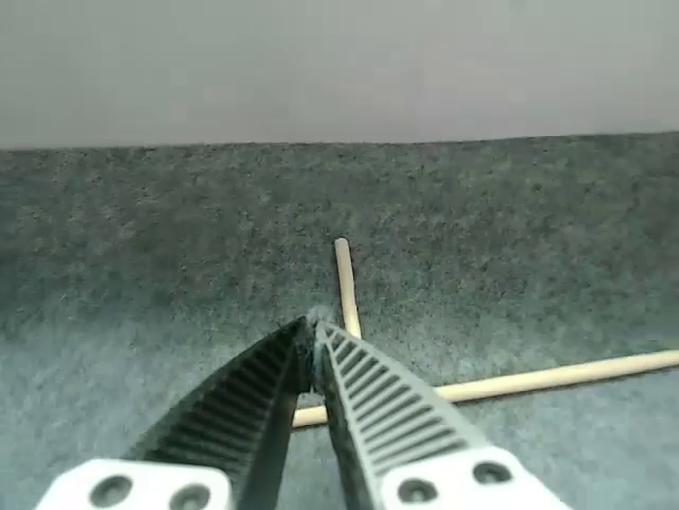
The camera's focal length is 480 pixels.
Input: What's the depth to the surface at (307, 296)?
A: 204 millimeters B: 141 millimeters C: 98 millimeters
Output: A
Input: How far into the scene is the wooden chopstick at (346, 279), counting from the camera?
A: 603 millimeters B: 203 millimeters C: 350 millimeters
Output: B
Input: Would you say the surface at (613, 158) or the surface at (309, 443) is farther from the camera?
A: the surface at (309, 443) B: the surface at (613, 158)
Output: B
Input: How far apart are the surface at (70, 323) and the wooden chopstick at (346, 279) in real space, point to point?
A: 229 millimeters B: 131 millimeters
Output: B
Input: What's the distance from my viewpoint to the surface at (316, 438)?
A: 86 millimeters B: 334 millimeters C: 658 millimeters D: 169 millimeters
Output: D
